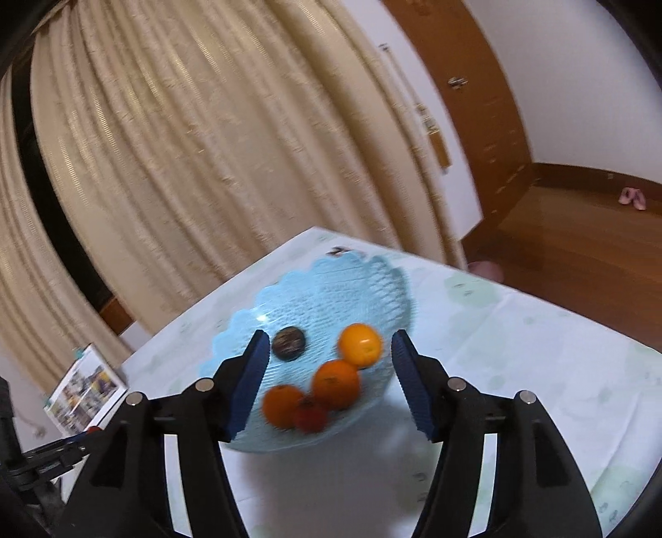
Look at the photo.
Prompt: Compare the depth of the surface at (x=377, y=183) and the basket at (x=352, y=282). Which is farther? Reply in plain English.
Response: The surface at (x=377, y=183) sits farther back.

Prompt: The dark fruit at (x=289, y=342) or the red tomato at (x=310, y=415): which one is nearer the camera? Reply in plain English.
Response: Closer: the red tomato

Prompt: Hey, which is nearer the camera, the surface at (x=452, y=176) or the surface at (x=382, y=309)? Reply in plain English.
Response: Closer: the surface at (x=382, y=309)

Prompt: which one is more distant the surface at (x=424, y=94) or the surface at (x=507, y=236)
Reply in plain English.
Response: The surface at (x=507, y=236) sits farther back.

